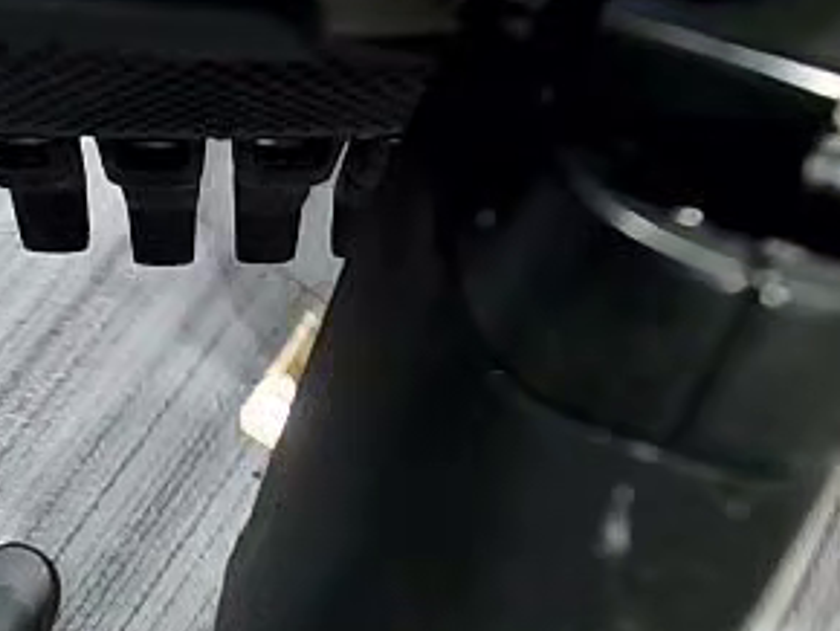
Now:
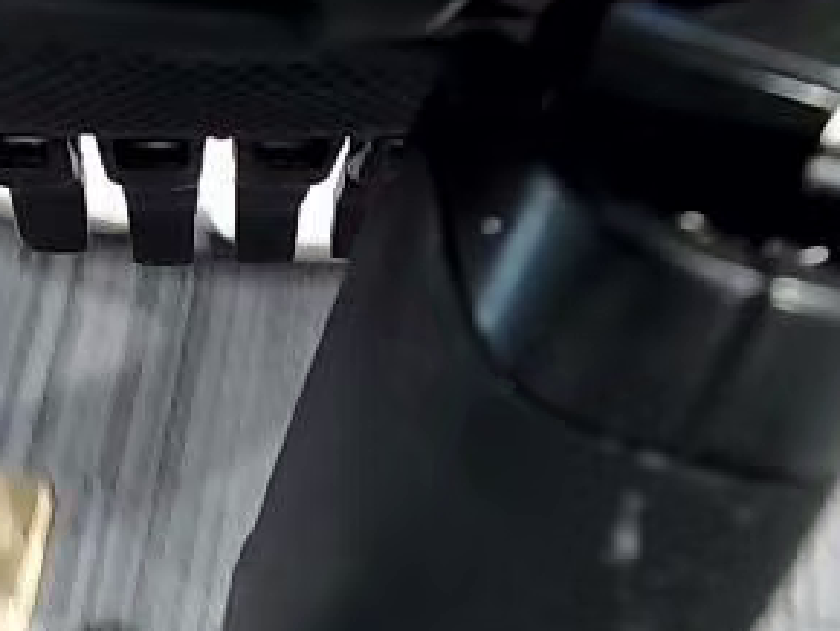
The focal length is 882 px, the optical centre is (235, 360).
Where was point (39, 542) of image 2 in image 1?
hidden
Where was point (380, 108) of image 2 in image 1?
on the gripper
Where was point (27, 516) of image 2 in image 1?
hidden
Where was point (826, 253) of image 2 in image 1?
on the gripper
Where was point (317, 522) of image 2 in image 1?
on the gripper
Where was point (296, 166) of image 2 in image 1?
on the gripper
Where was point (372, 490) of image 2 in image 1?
on the gripper
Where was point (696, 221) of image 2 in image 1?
on the gripper
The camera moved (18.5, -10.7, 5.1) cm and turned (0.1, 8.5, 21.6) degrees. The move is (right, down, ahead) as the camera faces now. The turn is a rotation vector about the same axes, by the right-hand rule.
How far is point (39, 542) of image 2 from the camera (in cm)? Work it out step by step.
In image 1: hidden, so can't triangulate
Depth ≈ 61.9 cm
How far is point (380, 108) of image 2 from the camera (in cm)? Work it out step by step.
In image 1: it moves with the camera, so can't triangulate
Depth ≈ 7.8 cm
